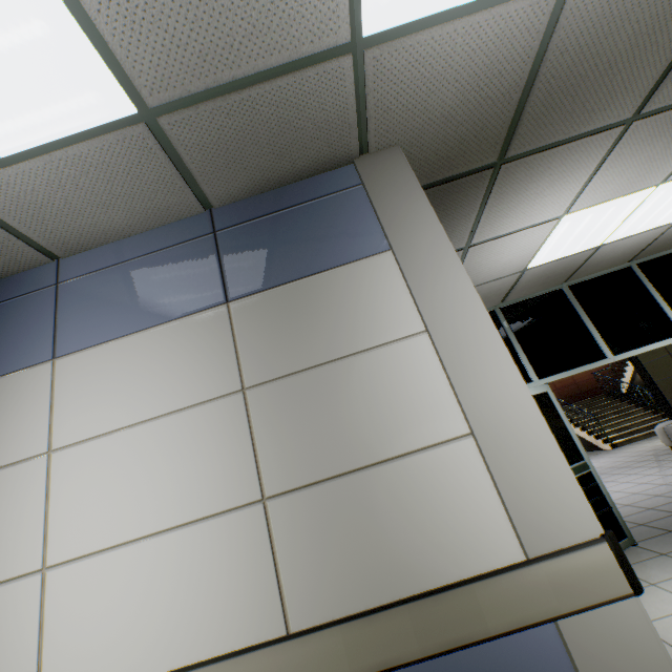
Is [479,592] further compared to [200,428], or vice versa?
[200,428]

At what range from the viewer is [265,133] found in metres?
1.75

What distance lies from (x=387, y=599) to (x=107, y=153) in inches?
90.5

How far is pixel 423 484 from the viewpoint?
1381 millimetres

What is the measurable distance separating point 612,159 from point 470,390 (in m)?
2.71

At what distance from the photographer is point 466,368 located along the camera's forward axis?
151cm

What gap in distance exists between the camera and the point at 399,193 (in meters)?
1.91

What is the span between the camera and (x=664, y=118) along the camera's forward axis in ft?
8.18

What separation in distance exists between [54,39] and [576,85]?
2.64 meters

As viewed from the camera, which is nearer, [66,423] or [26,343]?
[66,423]

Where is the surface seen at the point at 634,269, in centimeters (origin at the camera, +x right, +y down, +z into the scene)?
(449, -100, 505)

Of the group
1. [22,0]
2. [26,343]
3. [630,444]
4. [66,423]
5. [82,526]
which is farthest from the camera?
[630,444]

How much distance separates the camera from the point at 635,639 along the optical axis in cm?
111

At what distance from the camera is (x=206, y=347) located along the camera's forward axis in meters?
1.74

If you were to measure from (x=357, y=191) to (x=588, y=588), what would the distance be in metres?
2.05

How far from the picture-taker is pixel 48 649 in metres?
1.34

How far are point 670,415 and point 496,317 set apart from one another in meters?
7.49

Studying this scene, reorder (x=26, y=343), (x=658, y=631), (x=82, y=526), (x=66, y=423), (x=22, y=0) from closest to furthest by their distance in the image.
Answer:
(x=22, y=0) < (x=82, y=526) < (x=66, y=423) < (x=26, y=343) < (x=658, y=631)

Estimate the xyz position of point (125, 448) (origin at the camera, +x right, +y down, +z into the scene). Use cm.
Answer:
(-100, 54, 160)

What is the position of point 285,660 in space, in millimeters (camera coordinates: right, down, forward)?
(-180, 1149, 1188)

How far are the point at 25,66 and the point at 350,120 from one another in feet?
4.50

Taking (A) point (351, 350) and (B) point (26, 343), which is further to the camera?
(B) point (26, 343)

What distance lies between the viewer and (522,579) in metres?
1.19
